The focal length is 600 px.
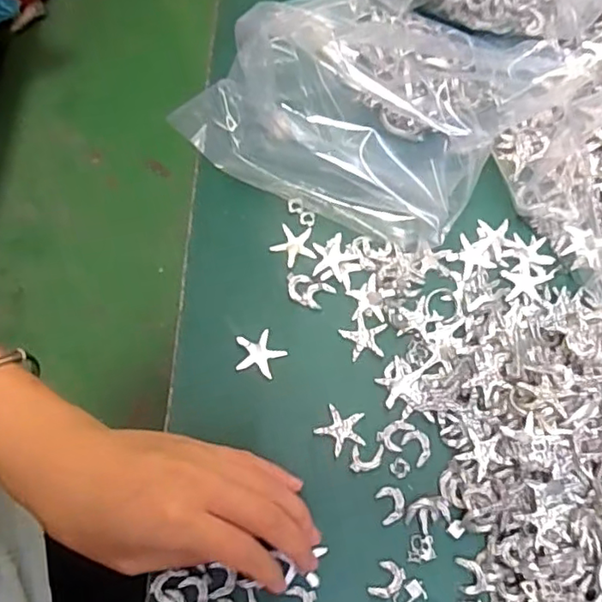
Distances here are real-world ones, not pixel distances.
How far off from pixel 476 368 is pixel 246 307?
5.40 inches

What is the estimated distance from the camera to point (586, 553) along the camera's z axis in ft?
0.995

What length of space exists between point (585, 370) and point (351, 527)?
0.152 metres

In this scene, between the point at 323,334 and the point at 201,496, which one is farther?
the point at 323,334

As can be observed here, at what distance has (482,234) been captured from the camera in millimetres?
373

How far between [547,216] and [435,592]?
22.7cm

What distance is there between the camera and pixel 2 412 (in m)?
0.302

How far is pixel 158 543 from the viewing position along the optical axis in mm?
266

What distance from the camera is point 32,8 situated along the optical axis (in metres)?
1.257

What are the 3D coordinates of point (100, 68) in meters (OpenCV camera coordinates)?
(-0.406, -0.472, 1.216)

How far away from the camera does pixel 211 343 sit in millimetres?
353

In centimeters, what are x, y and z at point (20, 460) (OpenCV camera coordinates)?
(-13.5, 7.6, 28.7)

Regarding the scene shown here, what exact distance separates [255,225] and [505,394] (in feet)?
0.589

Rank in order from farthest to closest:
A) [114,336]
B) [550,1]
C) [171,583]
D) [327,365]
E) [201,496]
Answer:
[114,336] → [550,1] → [327,365] → [171,583] → [201,496]

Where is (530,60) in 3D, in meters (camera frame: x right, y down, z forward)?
(0.152, -0.159, 0.397)

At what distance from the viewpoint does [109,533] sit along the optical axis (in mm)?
268

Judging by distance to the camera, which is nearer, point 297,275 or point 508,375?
point 508,375

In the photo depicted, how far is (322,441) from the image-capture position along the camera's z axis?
1.109 feet

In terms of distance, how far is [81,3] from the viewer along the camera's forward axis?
1.289 meters

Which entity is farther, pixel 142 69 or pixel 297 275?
pixel 142 69

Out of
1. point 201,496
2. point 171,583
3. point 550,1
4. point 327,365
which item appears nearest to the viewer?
point 201,496

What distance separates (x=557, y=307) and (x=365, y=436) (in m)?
0.135

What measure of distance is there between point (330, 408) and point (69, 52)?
1.180 meters
